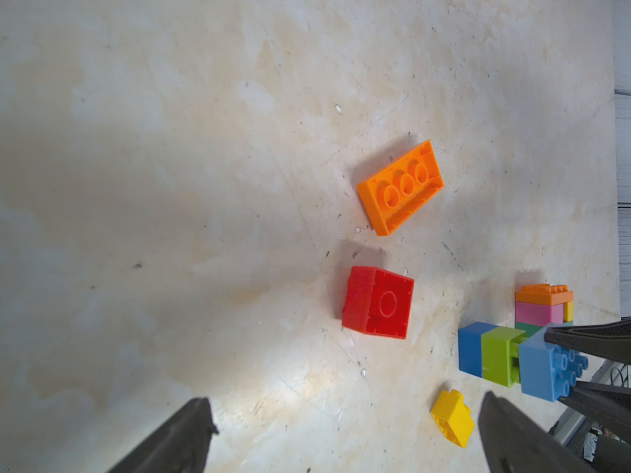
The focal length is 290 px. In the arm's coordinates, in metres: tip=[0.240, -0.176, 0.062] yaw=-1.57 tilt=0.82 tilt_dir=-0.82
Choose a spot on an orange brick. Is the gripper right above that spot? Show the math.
Orange brick: pixel (407, 182)
Where the gripper would land: (274, 363)
Offset right in the picture: about 0.081 m
Offset up in the picture: about 0.090 m
Picture right, in the arm's axes = (cos(yaw), sin(yaw)) = (cos(-1.57), sin(-1.57)) = (0.001, -1.000)
Picture up, in the arm's axes = (-sin(yaw), cos(yaw)) = (1.000, 0.001)
Move = offset right * picture right + offset up * picture up = 0.081 * (0.001, -1.000) + 0.090 * (1.000, 0.001) = (0.090, -0.081) m
Target = tip + move = (0.240, -0.176) + (0.090, -0.081) = (0.330, -0.257) m
Distance to move = sqrt(0.090^2 + (-0.081)^2) = 0.121 m
Lined up (within 0.02 m)? 0.121 >= 0.02, so no
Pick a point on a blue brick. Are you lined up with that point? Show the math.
Blue brick: pixel (552, 366)
Where the gripper would land: (274, 363)
Offset right in the picture: about 0.159 m
Offset up in the picture: about -0.017 m
Picture right, in the arm's axes = (cos(yaw), sin(yaw)) = (cos(-1.57), sin(-1.57)) = (0.001, -1.000)
Picture up, in the arm's axes = (-sin(yaw), cos(yaw)) = (1.000, 0.001)
Move = offset right * picture right + offset up * picture up = 0.159 * (0.001, -1.000) + (-0.017) * (1.000, 0.001) = (-0.017, -0.159) m
Target = tip + move = (0.240, -0.176) + (-0.017, -0.159) = (0.223, -0.335) m
Distance to move = sqrt((-0.017)^2 + (-0.159)^2) = 0.160 m
Lined up (within 0.02 m)? 0.160 >= 0.02, so no
